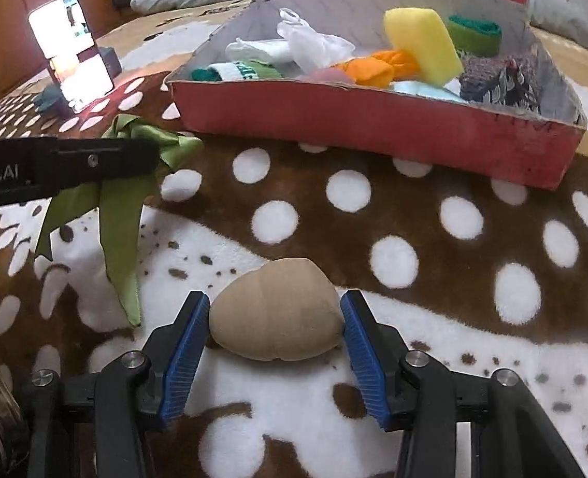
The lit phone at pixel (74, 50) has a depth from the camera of 278 mm.
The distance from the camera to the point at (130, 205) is 138 mm.
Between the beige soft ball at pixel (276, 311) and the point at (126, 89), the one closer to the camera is the beige soft ball at pixel (276, 311).
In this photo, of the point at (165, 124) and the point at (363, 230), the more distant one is the point at (165, 124).
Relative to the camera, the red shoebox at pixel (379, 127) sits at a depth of 171 mm.
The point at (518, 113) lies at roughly 139 mm from the camera.
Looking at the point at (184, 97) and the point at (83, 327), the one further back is the point at (184, 97).
